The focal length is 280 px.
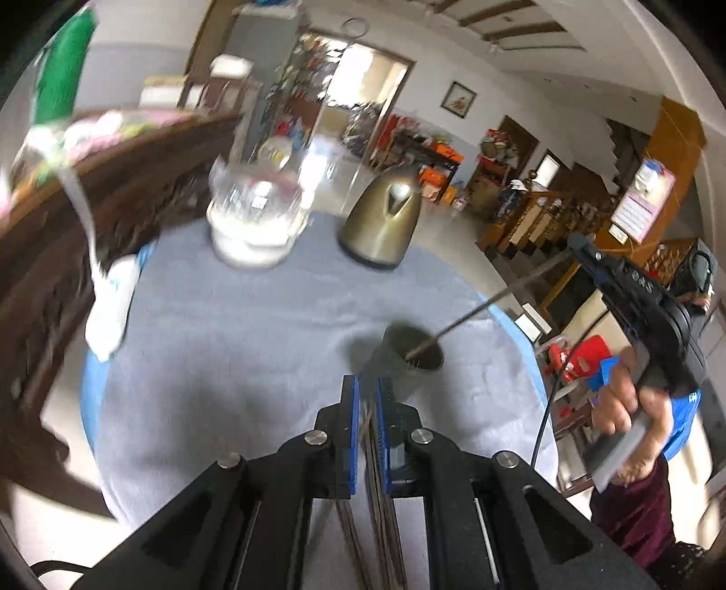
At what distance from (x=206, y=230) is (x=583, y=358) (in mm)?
1980

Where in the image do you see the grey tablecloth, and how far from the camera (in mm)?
(253, 345), 348 mm

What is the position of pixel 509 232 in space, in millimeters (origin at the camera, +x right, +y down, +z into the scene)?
(1747, -947, 2894)

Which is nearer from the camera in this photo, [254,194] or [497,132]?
[254,194]

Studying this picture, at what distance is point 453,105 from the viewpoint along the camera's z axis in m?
3.499

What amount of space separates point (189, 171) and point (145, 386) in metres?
0.512

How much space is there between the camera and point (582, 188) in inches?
156.08

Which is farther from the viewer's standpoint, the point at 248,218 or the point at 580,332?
the point at 580,332

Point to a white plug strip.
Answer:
[110,309]

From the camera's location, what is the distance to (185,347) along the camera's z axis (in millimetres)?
299

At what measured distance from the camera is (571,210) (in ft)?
8.731

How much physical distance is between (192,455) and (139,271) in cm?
29.5

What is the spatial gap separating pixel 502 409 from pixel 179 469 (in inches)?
19.46

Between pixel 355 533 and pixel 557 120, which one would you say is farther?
pixel 557 120

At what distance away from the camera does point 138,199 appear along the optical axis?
32.9 cm

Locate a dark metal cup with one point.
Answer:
(410, 358)

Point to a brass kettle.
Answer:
(384, 224)

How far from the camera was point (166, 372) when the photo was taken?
0.866 feet

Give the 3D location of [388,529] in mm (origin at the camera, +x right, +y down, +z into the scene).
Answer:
(28, 236, 234)

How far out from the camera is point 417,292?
1.983 feet

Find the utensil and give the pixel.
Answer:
(490,302)

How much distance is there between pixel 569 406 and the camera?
4.282ft
